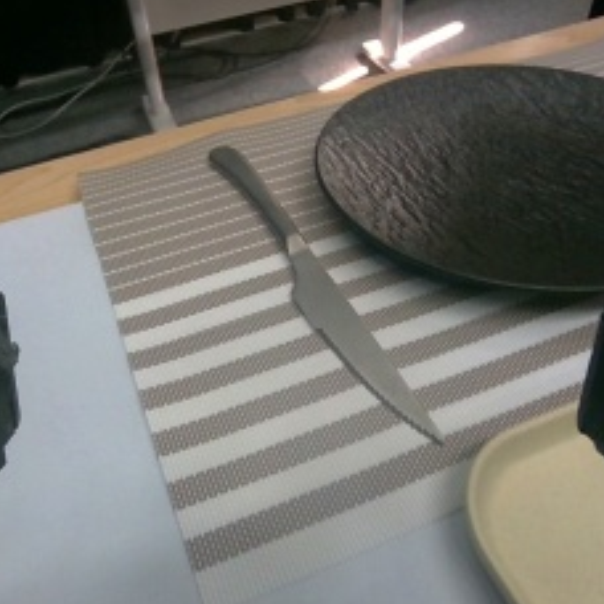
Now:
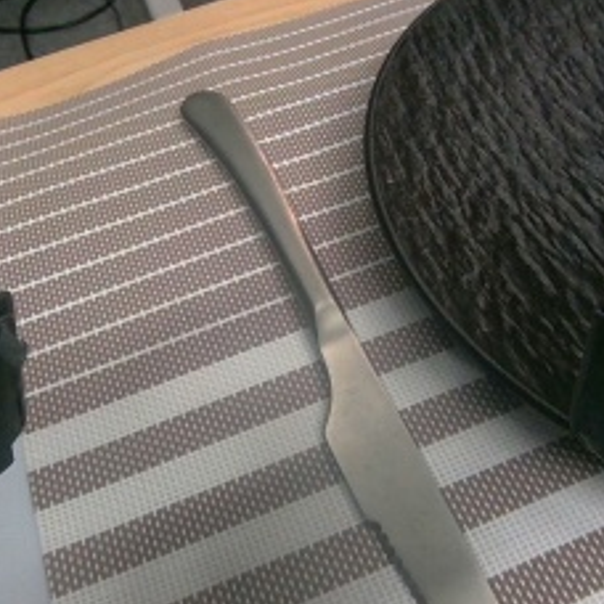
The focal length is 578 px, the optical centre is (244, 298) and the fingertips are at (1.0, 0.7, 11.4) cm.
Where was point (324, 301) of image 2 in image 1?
[294, 237]
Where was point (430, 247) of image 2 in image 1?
[355, 199]
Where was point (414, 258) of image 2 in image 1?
[348, 206]
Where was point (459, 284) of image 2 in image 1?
[375, 216]
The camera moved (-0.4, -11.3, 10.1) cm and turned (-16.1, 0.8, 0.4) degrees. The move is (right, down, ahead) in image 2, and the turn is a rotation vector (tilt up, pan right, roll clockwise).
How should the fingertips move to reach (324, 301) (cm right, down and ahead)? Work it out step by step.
Match in image 1: (294, 237)
Lens distortion: small
With the camera's turn undone = (294, 237) rotated by (16.1, -0.8, -0.4) degrees = (288, 63)
Parallax in y = 63 - 301 = -238 px
Pixels from centre = 63 - 298 = -235 px
Depth = (focal length * move down - pixels from centre * move ahead) / parallax = (578 * (-11.3) - (-235) * 10.1) / (-238) = (-6531.4 - (-2373.5)) / (-238) = -4157.9 / (-238) = 17.5 cm
Right of the camera = (x - centre x) * depth / focal length = (324 - 244) * 17.5 / 578 = 2.4 cm
Down from the camera = (y - centre y) * depth / focal length = (301 - 298) * 17.5 / 578 = 0.1 cm
Offset = (right, down, depth) - fingertips = (2.4, 0.1, 17.5) - (1.0, 0.7, 11.4) = (1.4, -0.6, 6.1) cm
Would closing now pinch that exact spot? no
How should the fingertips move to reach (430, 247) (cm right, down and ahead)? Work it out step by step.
Match in image 1: (355, 199)
Lens distortion: small
With the camera's turn undone = (355, 199) rotated by (16.1, -0.8, -0.4) degrees = (355, 18)
Parallax in y = 18 - 247 = -229 px
Pixels from centre = 18 - 298 = -280 px
Depth = (focal length * move down - pixels from centre * move ahead) / parallax = (578 * (-11.3) - (-280) * 10.1) / (-229) = (-6531.4 - (-2828)) / (-229) = -3703.4 / (-229) = 16.2 cm
Right of the camera = (x - centre x) * depth / focal length = (430 - 244) * 16.2 / 578 = 5.2 cm
Down from the camera = (y - centre y) * depth / focal length = (247 - 298) * 16.2 / 578 = -1.4 cm
Offset = (right, down, depth) - fingertips = (5.2, -1.4, 16.2) - (1.0, 0.7, 11.4) = (4.2, -2.1, 4.8) cm
Would closing now pinch that exact spot? no
